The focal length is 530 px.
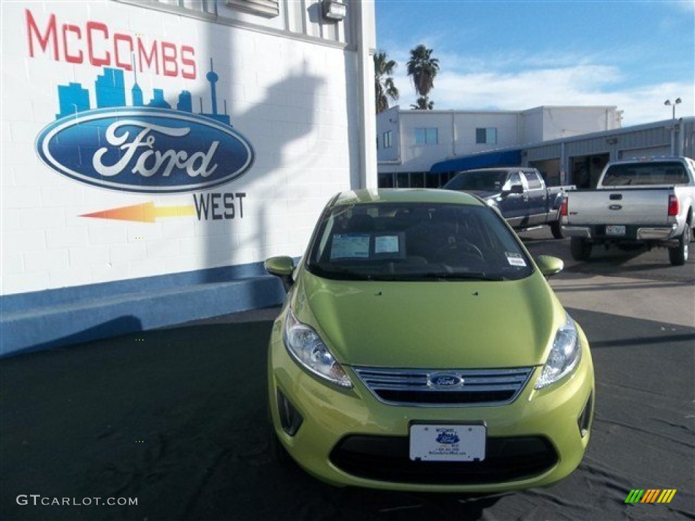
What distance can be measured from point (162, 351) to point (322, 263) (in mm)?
2506

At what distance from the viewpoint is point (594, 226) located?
9.21 metres

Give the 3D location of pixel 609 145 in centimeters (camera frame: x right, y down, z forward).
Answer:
(1226, -538, 2459)

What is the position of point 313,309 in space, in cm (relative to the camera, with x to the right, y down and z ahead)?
(-18, 26, 283)

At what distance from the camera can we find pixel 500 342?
254cm

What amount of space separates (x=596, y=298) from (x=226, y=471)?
5.84 meters

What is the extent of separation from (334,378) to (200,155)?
15.9 ft

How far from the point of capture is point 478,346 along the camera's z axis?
8.24ft

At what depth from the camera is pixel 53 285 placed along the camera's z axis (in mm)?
5520

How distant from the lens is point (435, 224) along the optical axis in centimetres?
381

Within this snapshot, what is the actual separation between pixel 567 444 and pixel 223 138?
560 cm

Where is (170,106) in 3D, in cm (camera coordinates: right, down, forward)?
(-211, -184, 627)

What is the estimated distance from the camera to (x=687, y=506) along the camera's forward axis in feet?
8.65

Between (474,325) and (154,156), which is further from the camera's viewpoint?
(154,156)

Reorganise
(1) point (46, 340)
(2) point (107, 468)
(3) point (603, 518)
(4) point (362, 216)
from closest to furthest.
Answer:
(3) point (603, 518)
(2) point (107, 468)
(4) point (362, 216)
(1) point (46, 340)

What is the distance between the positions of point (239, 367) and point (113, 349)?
149 cm

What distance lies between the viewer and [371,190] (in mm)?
4586

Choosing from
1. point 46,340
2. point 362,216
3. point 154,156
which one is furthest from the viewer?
point 154,156

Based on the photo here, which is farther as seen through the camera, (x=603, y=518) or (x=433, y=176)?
(x=433, y=176)

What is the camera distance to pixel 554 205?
14.0 m

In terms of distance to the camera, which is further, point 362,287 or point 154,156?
point 154,156

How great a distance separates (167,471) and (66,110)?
418 centimetres

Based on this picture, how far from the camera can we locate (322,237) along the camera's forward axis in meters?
3.73
